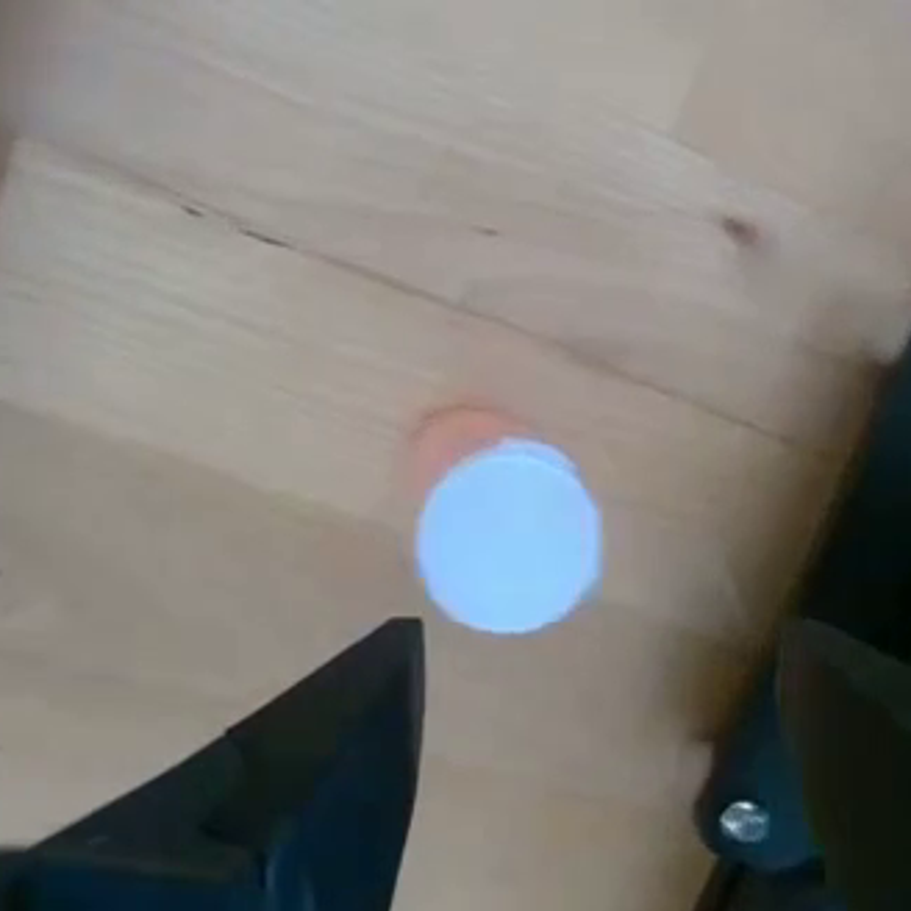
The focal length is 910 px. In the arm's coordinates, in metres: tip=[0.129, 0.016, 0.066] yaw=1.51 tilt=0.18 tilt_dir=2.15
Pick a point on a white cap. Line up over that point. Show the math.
White cap: pixel (509, 517)
Going straight down, the gripper lands at: (584, 582)
Offset right in the picture ~ -0.011 m
Offset up in the picture ~ 0.010 m
Picture right, in the arm's axes = (cos(yaw), sin(yaw)) = (cos(1.51), sin(1.51)) = (0.061, 0.998)
Picture up, in the arm's axes = (-sin(yaw), cos(yaw)) = (-0.998, 0.061)
Move = offset right * picture right + offset up * picture up = -0.011 * (0.061, 0.998) + 0.010 * (-0.998, 0.061) = (-0.011, -0.010) m
New position = tip + move = (0.129, 0.016) + (-0.011, -0.010) = (0.118, 0.006) m
Distance to move = sqrt((-0.011)**2 + (-0.010)**2) = 0.015 m
Lined up before moving (within 0.02 m)? 0.015 < 0.02, so yes
